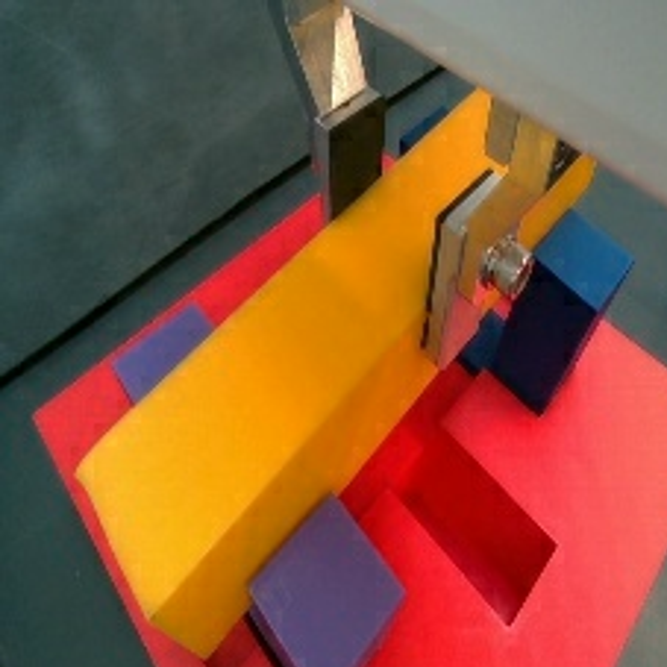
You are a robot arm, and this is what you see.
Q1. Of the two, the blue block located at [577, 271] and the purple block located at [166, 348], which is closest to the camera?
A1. The purple block.

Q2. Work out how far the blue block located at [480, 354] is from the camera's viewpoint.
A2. 23.7 cm.

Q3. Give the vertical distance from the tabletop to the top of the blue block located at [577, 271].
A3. 11.1 cm.

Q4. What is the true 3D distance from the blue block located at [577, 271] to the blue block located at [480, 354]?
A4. 7.2 cm.

